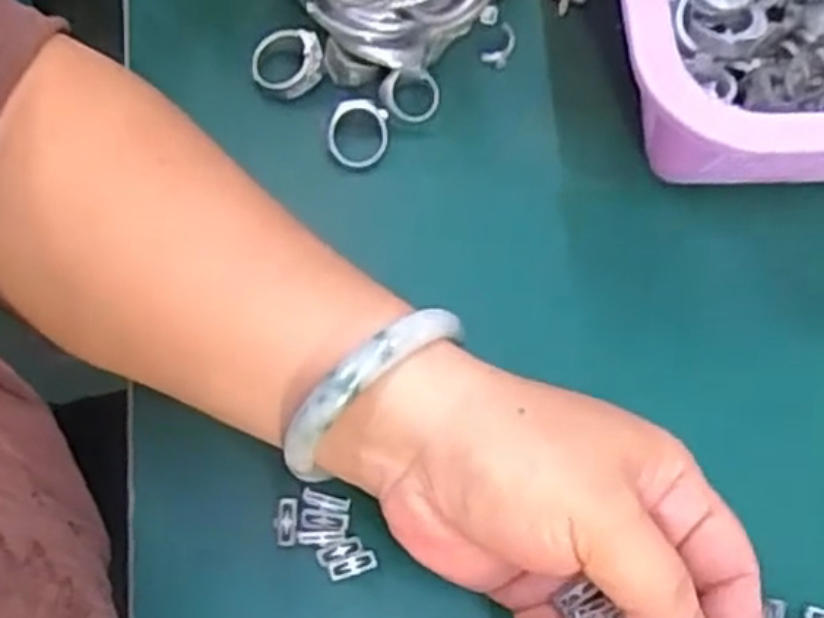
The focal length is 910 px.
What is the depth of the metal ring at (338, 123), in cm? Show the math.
Edges: (358, 98), (358, 172)
Physical size ≈ 2.9 cm
Apparent size = 172 - 98 = 74 px
Distance = focal length * physical size / apparent size = 910 * 2.9 / 74 = 35.7 cm
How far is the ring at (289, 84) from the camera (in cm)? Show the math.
Edges: (250, 62), (323, 62)
Physical size ≈ 2.9 cm
Apparent size = 323 - 250 = 73 px
Distance = focal length * physical size / apparent size = 910 * 2.9 / 73 = 36.2 cm
